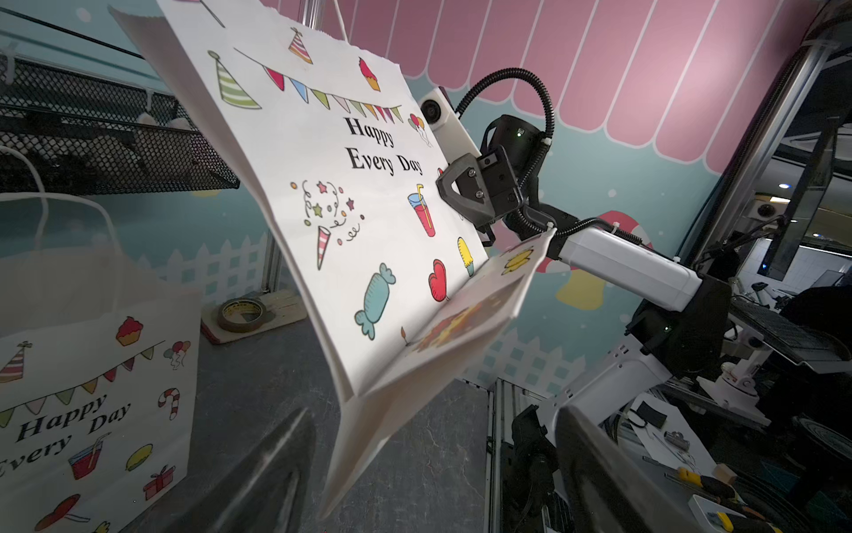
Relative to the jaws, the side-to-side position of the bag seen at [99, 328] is 285 millimetres left.
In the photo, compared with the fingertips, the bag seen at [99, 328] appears higher.
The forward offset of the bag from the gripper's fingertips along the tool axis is 140 millimetres.
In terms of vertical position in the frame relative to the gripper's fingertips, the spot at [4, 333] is further up.
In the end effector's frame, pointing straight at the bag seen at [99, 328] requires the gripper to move down.
